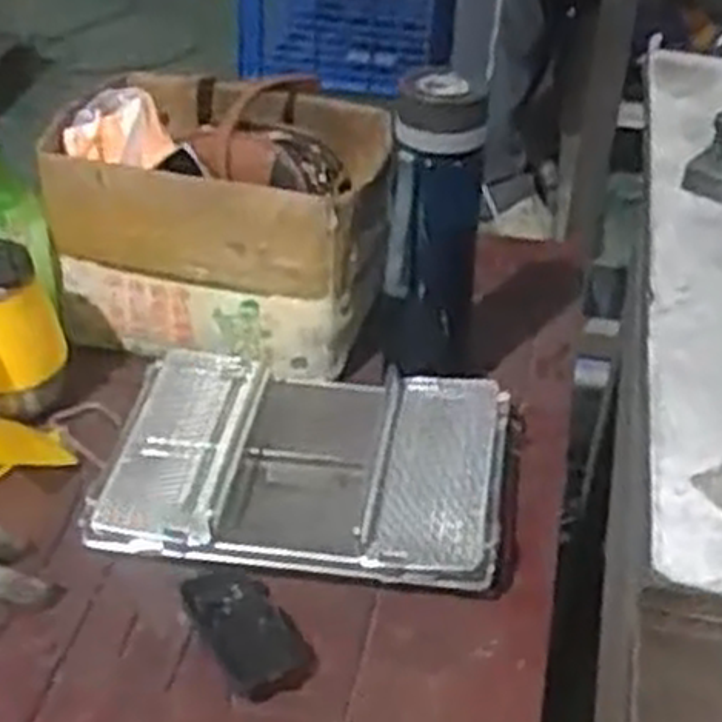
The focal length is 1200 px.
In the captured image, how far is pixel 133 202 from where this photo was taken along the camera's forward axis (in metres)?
1.061

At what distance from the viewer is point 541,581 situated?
913 millimetres

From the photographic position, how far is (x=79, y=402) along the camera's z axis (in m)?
1.060

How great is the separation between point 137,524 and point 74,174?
0.343 meters

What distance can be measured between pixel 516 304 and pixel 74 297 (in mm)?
464

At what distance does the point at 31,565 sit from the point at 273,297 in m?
0.320

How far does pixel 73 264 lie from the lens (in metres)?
1.103

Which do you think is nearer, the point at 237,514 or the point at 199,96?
the point at 237,514

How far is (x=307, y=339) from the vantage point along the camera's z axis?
1.091 m

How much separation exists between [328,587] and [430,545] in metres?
0.090

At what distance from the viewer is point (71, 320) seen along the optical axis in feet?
3.754

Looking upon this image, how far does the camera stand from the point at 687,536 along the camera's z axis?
56.7 cm

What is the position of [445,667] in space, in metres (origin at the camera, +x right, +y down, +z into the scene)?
(0.060, 0.218, 0.835)

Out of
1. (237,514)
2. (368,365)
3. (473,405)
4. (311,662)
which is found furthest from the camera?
(368,365)

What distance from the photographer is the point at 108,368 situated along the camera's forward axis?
1102mm

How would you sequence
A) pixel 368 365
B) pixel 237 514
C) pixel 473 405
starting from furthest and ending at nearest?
pixel 368 365, pixel 473 405, pixel 237 514

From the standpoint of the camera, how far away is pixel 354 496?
3.080ft

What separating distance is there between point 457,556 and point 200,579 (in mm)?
191

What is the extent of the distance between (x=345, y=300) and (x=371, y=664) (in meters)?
0.352

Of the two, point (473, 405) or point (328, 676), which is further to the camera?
point (473, 405)

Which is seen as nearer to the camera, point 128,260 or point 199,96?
point 128,260

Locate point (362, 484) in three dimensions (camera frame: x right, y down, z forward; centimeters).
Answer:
(0.1, 9.9, 94.5)

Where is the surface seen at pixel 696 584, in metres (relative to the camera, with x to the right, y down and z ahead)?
(0.155, 0.103, 0.543)
